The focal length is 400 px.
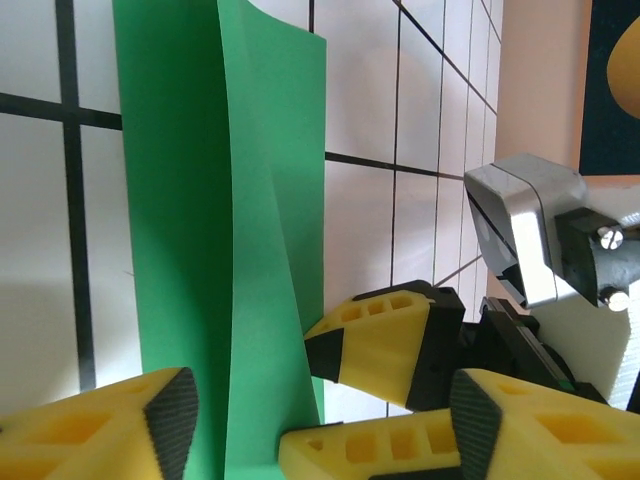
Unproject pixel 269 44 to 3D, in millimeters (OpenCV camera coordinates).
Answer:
(-18, -72, 144)

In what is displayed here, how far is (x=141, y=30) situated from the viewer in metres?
0.102

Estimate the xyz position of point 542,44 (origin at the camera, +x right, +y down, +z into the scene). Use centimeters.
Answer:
(34.1, -30.1, 59.5)

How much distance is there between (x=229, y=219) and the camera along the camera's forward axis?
0.443ft

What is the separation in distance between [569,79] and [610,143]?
112mm

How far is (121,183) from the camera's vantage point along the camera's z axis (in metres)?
0.101

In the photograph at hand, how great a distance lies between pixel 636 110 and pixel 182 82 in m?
0.675

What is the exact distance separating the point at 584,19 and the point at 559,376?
646mm

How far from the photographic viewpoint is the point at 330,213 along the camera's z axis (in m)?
0.192

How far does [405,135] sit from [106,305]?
0.223 m

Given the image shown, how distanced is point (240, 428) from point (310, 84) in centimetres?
13.6

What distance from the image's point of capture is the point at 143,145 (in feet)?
0.346

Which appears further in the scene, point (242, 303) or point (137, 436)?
point (242, 303)

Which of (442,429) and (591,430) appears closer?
(591,430)

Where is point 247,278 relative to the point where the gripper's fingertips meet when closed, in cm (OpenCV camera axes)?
(-2.4, -2.3, 3.3)

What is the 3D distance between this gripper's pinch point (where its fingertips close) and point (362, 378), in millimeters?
96

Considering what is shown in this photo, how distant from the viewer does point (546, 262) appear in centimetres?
11.7

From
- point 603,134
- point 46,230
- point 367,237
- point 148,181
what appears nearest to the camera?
point 46,230

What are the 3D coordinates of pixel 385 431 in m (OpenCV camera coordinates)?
(0.021, 0.058, 0.120)

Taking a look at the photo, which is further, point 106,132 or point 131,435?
point 106,132

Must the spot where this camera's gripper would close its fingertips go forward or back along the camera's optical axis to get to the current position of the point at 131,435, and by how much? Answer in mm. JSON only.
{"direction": "back", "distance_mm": 29}

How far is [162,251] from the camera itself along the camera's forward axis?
0.372 ft

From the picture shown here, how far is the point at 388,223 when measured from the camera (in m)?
0.255

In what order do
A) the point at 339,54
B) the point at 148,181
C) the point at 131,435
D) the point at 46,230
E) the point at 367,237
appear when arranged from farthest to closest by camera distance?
the point at 367,237, the point at 339,54, the point at 148,181, the point at 46,230, the point at 131,435

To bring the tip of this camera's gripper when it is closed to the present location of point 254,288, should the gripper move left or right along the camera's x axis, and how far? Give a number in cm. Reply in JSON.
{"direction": "left", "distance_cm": 2.2}

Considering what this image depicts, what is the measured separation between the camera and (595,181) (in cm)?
58.4

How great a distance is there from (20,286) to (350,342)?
0.412ft
